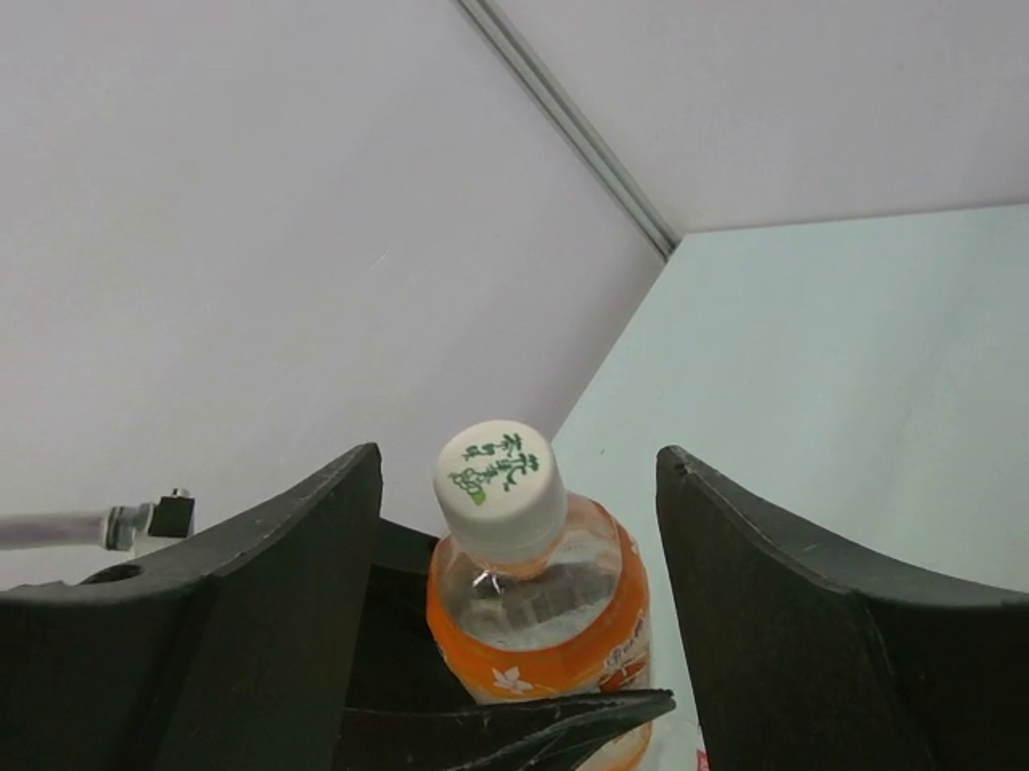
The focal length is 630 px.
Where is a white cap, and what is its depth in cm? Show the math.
Position in the image: (502, 497)
Edge pixels: (443, 511), (558, 475)
Size in pixels = √((558 - 443)² + (511 - 475)²) = 121 px
True size ≈ 3.0 cm
Depth = focal length · true size / size in pixels = 630 · 3.0 / 121 = 15.6 cm
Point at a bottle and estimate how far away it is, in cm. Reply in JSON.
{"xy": [537, 614], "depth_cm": 17.8}
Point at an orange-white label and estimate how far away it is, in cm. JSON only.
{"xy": [605, 659], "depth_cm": 19.1}
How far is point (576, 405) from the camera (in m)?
0.90
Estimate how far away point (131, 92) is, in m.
0.62
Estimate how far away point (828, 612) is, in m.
0.07
